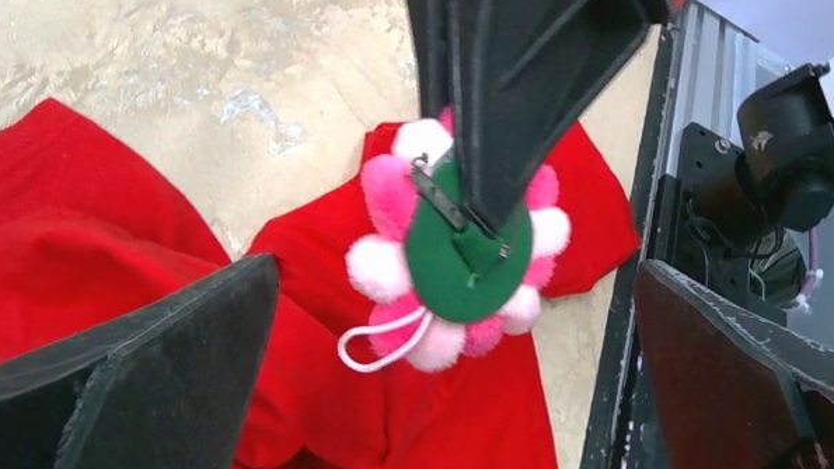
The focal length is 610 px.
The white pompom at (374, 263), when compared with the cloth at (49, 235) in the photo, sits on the right.
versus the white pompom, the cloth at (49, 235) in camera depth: farther
